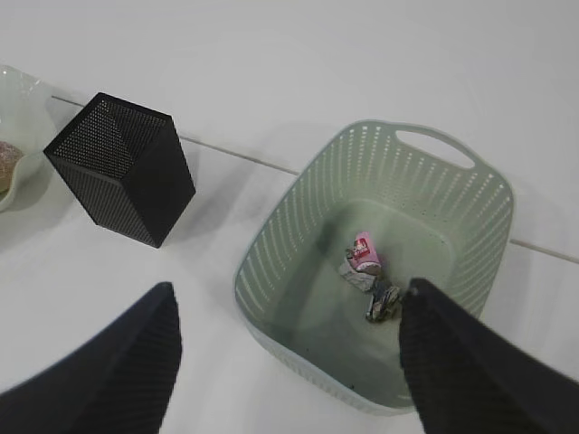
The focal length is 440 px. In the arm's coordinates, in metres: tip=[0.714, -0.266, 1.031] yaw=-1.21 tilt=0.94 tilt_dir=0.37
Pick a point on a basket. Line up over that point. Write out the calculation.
Basket: at (298, 227)
Going straight down, the gripper lands at: (285, 395)
Offset right in the image ~ 0.013 m
Offset up in the image ~ 0.131 m
Image right, in the arm's axes = (cos(yaw), sin(yaw)) = (cos(-1.21), sin(-1.21)) = (0.353, -0.936)
Image up, in the arm's axes = (-sin(yaw), cos(yaw)) = (0.936, 0.353)
Move = offset right * image right + offset up * image up = 0.013 * (0.353, -0.936) + 0.131 * (0.936, 0.353) = (0.127, 0.034) m
Target = tip + move = (0.714, -0.266) + (0.127, 0.034) = (0.841, -0.232) m
Length of the move = sqrt(0.127**2 + 0.034**2) = 0.131 m
Lined up before moving (within 0.02 m)? 0.131 >= 0.02, so no
